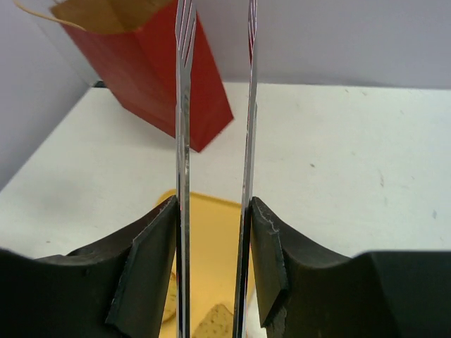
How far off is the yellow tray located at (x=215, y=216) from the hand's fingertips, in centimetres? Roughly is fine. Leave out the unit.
33
